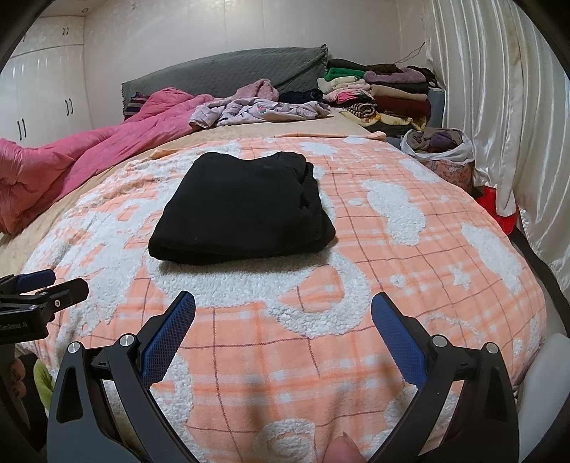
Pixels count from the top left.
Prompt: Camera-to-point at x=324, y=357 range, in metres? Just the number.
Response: 0.149

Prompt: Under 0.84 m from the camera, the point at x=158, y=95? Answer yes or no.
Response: no

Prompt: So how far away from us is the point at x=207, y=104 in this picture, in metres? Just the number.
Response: 0.966

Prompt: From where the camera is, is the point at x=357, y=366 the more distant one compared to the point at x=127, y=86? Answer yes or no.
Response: no

